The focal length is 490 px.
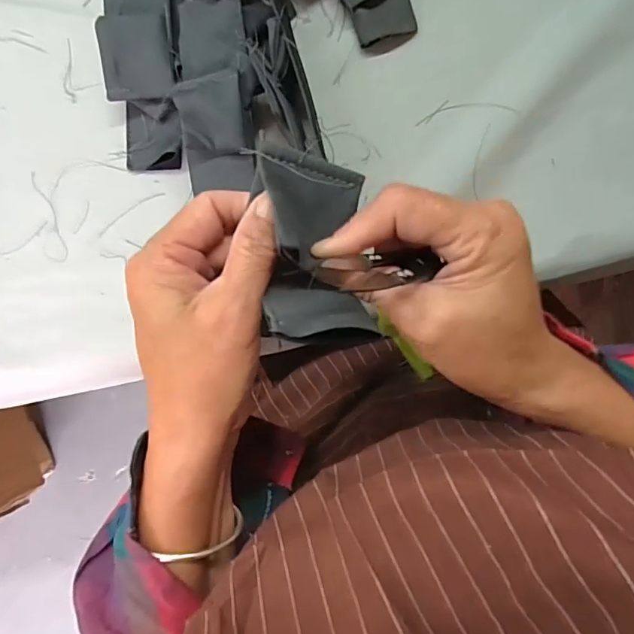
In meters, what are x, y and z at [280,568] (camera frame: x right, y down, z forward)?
(-0.014, 0.100, 0.199)

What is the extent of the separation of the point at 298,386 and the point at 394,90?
23.4cm

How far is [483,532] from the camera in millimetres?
173

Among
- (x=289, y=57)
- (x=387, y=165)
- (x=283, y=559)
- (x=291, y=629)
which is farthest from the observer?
(x=387, y=165)

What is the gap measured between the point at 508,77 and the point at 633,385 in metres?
0.22

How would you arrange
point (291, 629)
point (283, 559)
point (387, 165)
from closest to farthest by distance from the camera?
1. point (291, 629)
2. point (283, 559)
3. point (387, 165)

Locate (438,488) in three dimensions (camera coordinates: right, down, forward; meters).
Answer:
(0.047, 0.066, 0.192)

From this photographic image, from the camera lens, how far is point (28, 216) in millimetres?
347

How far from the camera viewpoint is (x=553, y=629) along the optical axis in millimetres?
151

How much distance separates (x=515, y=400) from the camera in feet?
0.71

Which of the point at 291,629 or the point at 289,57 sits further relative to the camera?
the point at 289,57

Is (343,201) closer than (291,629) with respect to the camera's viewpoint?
No

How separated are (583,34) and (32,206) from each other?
15.80 inches

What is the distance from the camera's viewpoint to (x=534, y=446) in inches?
8.60

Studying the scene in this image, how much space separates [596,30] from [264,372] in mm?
347

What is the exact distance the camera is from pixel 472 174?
337 mm

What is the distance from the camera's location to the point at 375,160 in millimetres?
343

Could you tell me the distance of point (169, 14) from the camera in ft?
1.05

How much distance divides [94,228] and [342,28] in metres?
0.23

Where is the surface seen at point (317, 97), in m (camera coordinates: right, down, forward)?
(0.001, -0.154, 0.340)

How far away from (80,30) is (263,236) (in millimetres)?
265

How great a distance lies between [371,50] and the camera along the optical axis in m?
0.34

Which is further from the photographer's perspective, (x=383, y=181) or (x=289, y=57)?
(x=383, y=181)
